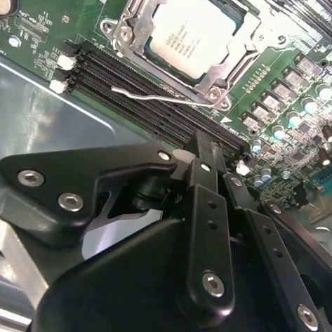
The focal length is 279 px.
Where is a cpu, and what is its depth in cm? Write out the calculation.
Location: (190, 36)
Edge pixels: (158, 9), (223, 57)
Apparent size = √((223 - 158)² + (57 - 9)²) = 81 px
Real size ≈ 4.9 cm
Distance = focal length · real size / apparent size = 279 · 4.9 / 81 = 16.9 cm
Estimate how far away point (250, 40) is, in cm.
16.9
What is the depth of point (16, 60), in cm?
20.3
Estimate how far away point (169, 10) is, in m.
0.162
